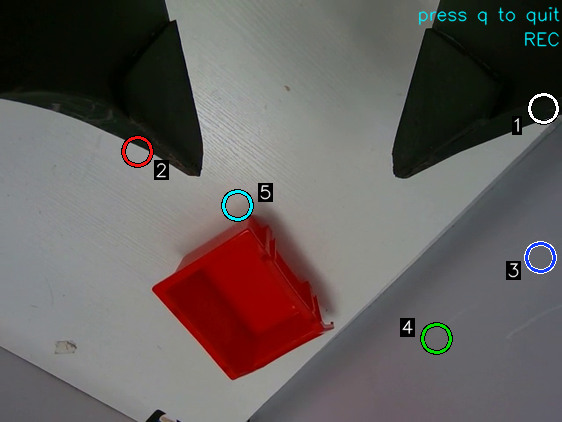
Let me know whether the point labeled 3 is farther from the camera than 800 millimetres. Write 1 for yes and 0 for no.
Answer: 0
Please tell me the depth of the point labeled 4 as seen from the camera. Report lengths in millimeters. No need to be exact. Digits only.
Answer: 380
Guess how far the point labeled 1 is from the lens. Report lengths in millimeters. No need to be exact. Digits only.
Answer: 75
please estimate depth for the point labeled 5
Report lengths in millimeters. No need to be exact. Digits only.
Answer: 401
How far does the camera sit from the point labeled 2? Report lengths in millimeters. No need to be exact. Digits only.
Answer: 378
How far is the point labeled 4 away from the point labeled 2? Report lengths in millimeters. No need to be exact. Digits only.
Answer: 391
